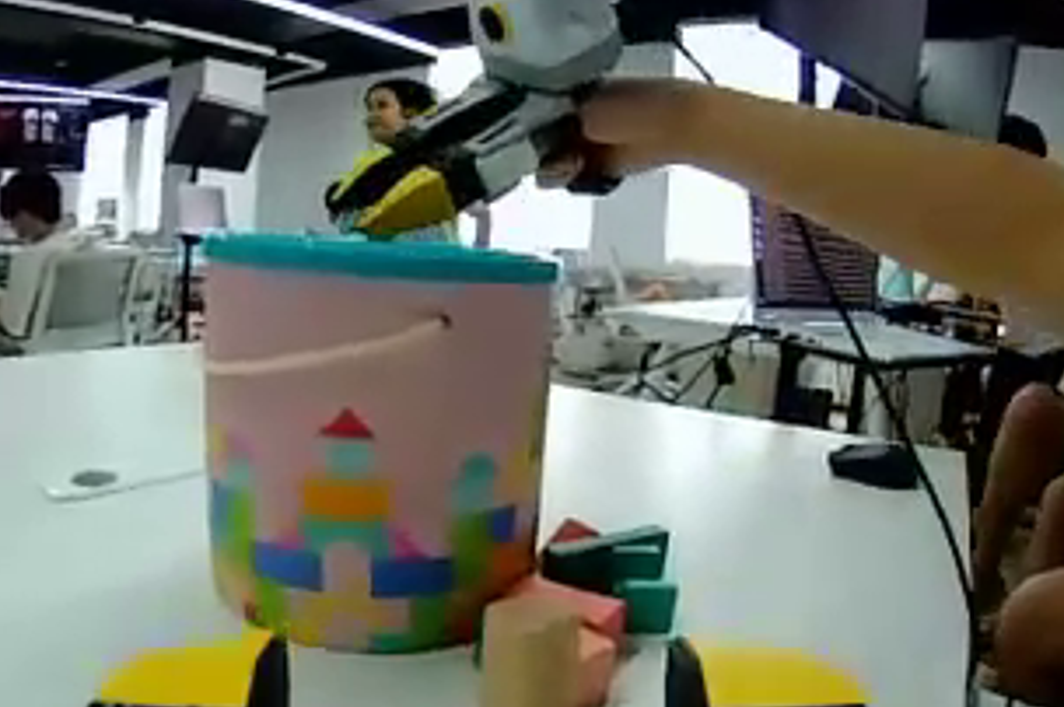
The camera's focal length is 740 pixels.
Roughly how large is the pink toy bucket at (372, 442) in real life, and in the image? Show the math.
Physical size ≈ 17.5 cm
Edges: (204, 437), (540, 450)
Size in pixels = sqrt((540 - 204)^2 + (450 - 437)^2) = 336 px
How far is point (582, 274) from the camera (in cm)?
459.5
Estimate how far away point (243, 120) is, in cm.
347.7
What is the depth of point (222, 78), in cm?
574.2
